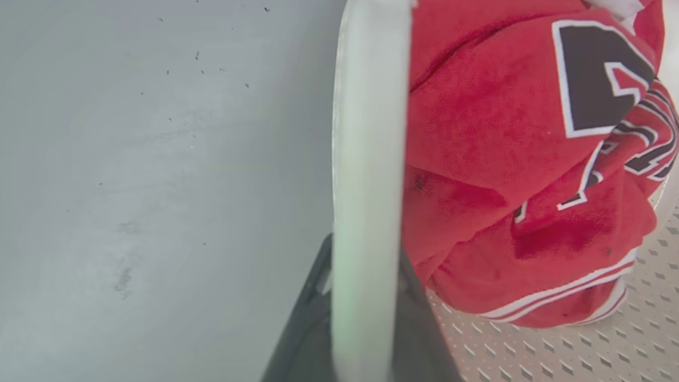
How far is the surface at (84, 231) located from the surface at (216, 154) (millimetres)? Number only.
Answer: 113
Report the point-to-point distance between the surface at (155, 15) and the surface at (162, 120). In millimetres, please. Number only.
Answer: 70
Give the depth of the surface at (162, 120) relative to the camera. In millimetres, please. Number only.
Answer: 294
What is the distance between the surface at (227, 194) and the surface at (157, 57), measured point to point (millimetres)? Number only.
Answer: 105
